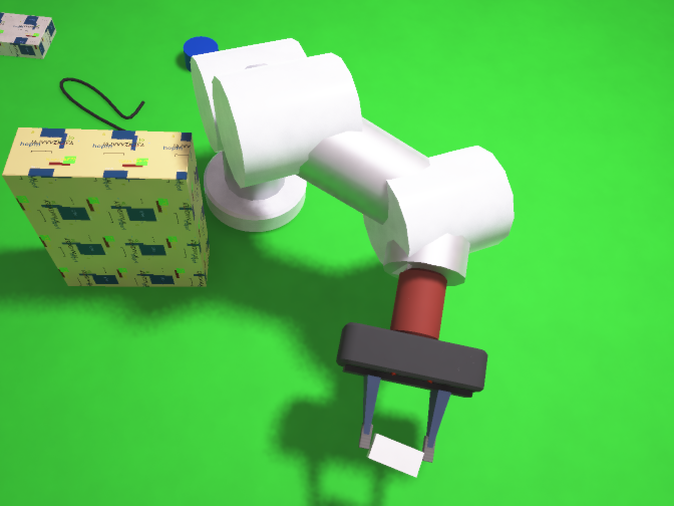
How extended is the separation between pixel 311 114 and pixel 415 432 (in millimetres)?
370

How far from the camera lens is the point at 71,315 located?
67.7 cm

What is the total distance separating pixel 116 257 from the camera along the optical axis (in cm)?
64.8

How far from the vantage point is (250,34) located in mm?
989

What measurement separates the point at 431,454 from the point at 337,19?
80.1cm

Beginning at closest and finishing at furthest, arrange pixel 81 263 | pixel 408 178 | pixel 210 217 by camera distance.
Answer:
pixel 408 178 → pixel 81 263 → pixel 210 217

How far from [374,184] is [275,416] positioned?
287 mm

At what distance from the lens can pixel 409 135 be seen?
0.896 meters

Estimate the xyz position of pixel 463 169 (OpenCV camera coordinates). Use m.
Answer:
(0.122, -0.081, 0.550)

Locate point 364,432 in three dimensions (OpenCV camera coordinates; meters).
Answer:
(0.025, 0.163, 0.519)

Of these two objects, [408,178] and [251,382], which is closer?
[408,178]

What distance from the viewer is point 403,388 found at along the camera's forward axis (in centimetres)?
67.1

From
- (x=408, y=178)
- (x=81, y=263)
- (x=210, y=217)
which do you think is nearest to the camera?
(x=408, y=178)

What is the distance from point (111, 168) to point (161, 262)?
155 mm

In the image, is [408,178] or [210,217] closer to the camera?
[408,178]

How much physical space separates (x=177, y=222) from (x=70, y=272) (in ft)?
0.568

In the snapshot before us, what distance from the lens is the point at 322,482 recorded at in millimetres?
605

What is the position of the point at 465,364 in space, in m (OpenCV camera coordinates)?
(0.117, 0.102, 0.520)

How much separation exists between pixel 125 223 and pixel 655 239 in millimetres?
722

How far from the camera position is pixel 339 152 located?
525 millimetres

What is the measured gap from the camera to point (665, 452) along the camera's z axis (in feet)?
2.171

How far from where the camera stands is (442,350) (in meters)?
0.522
